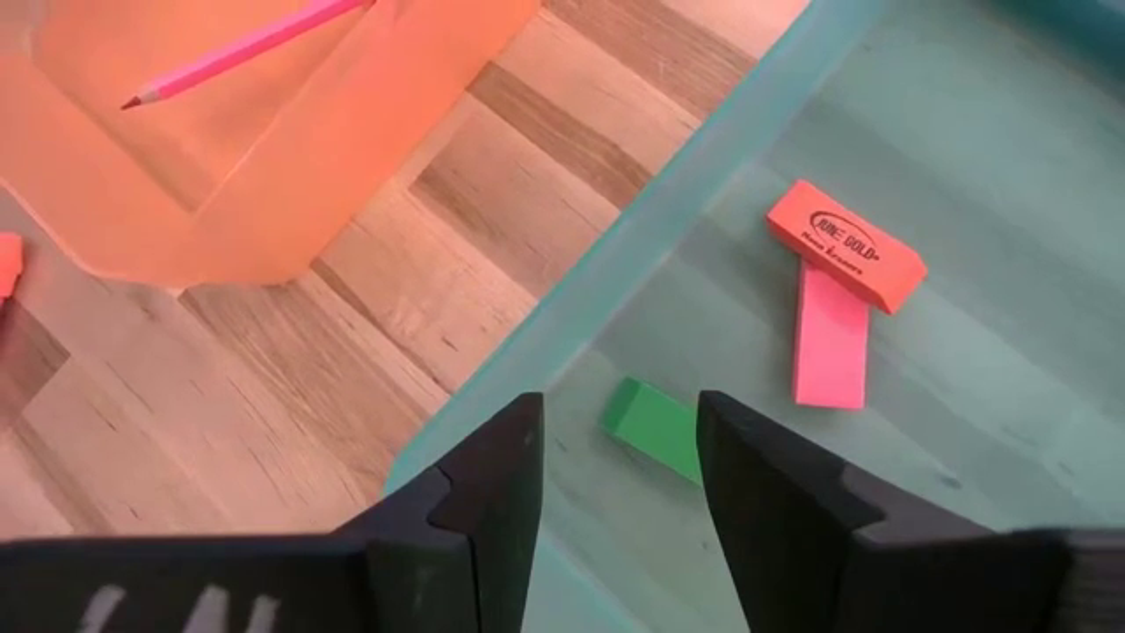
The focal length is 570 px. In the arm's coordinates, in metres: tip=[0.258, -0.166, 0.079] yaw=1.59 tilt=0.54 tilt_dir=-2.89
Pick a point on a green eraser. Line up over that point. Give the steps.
Green eraser: at (654, 431)
Where the gripper would land: (639, 413)
Offset right in the image: about 0.005 m
Offset up in the image: about -0.006 m
Image right, in the arm's axes = (cos(yaw), sin(yaw)) = (cos(1.59), sin(1.59)) = (-0.019, 1.000)
Image up, in the arm's axes = (-sin(yaw), cos(yaw)) = (-1.000, -0.019)
Move = offset right * image right + offset up * image up = 0.005 * (-0.019, 1.000) + (-0.006) * (-1.000, -0.019) = (0.006, 0.005) m
Target = tip + move = (0.258, -0.166) + (0.006, 0.005) = (0.264, -0.161) m
Length of the move = sqrt(0.006^2 + 0.005^2) = 0.008 m
Already lined up (within 0.02 m)? 0.008 < 0.02, so yes
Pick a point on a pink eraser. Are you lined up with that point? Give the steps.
Pink eraser: at (828, 338)
Where the gripper would land: (639, 413)
Offset right in the image: about 0.061 m
Offset up in the image: about 0.024 m
Image right, in the arm's axes = (cos(yaw), sin(yaw)) = (cos(1.59), sin(1.59)) = (-0.019, 1.000)
Image up, in the arm's axes = (-sin(yaw), cos(yaw)) = (-1.000, -0.019)
Move = offset right * image right + offset up * image up = 0.061 * (-0.019, 1.000) + 0.024 * (-1.000, -0.019) = (-0.025, 0.061) m
Target = tip + move = (0.258, -0.166) + (-0.025, 0.061) = (0.233, -0.105) m
Length of the move = sqrt((-0.025)^2 + 0.061^2) = 0.066 m
Lined up (within 0.02 m)? 0.066 >= 0.02, so no
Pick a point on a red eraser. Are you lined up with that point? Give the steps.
Red eraser: at (849, 247)
Where the gripper would land: (639, 413)
Offset right in the image: about 0.068 m
Offset up in the image: about 0.053 m
Image right, in the arm's axes = (cos(yaw), sin(yaw)) = (cos(1.59), sin(1.59)) = (-0.019, 1.000)
Image up, in the arm's axes = (-sin(yaw), cos(yaw)) = (-1.000, -0.019)
Move = offset right * image right + offset up * image up = 0.068 * (-0.019, 1.000) + 0.053 * (-1.000, -0.019) = (-0.054, 0.067) m
Target = tip + move = (0.258, -0.166) + (-0.054, 0.067) = (0.204, -0.099) m
Length of the move = sqrt((-0.054)^2 + 0.067^2) = 0.086 m
Lined up (within 0.02 m)? 0.086 >= 0.02, so no
